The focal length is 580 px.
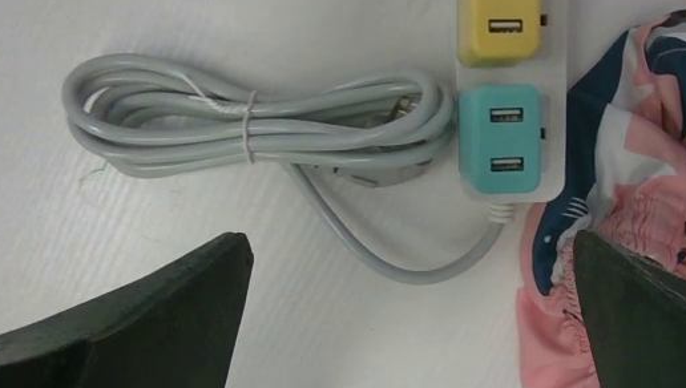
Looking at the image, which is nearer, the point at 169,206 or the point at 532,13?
the point at 532,13

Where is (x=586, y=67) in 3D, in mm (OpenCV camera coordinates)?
(120, -63, 269)

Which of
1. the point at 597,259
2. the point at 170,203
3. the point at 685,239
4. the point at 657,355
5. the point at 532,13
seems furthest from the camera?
the point at 170,203

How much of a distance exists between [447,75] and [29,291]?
237mm

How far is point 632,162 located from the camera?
9.29 inches

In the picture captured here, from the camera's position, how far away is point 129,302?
0.102 meters

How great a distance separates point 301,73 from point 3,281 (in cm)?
18.4

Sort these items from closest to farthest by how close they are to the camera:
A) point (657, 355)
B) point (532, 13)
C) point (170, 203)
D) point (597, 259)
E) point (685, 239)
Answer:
point (657, 355) < point (597, 259) < point (532, 13) < point (685, 239) < point (170, 203)

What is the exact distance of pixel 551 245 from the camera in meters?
0.264

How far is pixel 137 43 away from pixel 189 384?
0.218 meters

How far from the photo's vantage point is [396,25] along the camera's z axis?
0.276m

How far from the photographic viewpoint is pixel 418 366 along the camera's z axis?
0.298 metres

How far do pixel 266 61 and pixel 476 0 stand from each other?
12.0 centimetres

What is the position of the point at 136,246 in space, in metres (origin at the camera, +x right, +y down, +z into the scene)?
(-0.102, 0.026, 0.304)

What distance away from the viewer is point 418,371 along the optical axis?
0.981ft

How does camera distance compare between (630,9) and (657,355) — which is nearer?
(657,355)

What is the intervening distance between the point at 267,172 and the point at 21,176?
122 mm

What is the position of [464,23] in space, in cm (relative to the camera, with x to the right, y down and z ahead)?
(4.8, -6.7, 21.9)

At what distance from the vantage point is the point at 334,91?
10.63 inches

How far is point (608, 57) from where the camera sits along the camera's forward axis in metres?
0.262

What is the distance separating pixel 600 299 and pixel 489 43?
0.111m

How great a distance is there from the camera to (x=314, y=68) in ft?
0.928

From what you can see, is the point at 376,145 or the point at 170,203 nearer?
the point at 376,145
